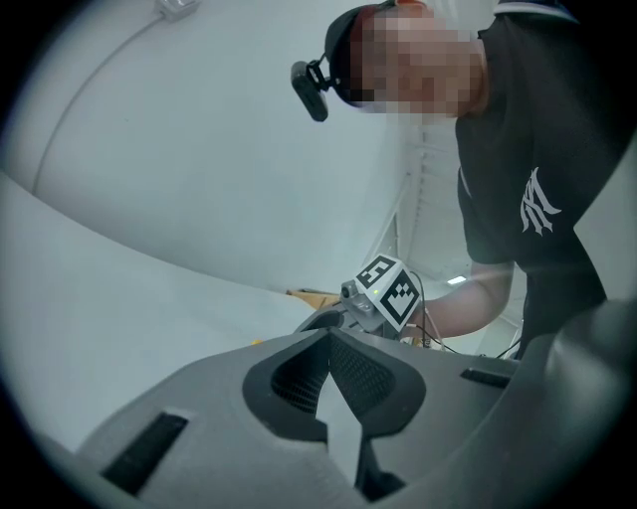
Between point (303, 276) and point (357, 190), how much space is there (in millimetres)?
675

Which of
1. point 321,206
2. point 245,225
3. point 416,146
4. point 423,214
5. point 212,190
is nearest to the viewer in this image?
point 212,190

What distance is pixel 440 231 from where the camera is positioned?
8.234ft

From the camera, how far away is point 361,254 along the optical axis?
143.8 centimetres

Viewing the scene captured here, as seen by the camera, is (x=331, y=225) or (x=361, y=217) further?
(x=361, y=217)

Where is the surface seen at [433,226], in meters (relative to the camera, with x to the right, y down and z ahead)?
(2.221, -0.557, 2.534)

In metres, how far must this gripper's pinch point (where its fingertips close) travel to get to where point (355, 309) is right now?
0.106

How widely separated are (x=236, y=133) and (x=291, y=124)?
8.32 inches

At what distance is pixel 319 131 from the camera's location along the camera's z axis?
54.3 centimetres

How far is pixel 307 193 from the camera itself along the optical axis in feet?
2.075

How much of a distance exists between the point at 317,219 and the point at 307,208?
0.325 feet

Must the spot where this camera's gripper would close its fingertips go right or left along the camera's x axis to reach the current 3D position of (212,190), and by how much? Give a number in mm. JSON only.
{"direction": "left", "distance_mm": 316}

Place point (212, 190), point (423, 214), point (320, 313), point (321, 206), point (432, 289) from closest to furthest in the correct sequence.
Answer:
point (320, 313)
point (212, 190)
point (321, 206)
point (423, 214)
point (432, 289)

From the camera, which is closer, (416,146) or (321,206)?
(321,206)

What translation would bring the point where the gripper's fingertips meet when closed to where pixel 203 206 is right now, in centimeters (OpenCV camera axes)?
(-34.0, -19.0, 24.2)

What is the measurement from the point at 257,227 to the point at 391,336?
0.506m

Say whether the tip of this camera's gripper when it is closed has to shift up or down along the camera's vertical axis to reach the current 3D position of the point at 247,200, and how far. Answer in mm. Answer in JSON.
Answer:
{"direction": "up", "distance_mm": 230}

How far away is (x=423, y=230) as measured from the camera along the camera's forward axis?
2.780 m

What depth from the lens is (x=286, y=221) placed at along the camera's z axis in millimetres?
601

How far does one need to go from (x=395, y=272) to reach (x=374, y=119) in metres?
1.182

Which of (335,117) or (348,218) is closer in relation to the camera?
(335,117)

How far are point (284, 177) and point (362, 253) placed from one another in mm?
1119

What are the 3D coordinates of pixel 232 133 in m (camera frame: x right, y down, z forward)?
(-0.254, -0.348, 0.325)

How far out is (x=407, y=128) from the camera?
1212mm

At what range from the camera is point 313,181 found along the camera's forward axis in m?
0.634

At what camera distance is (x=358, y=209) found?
1058mm

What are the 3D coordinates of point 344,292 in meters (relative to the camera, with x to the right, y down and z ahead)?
(0.038, 0.060, 0.228)
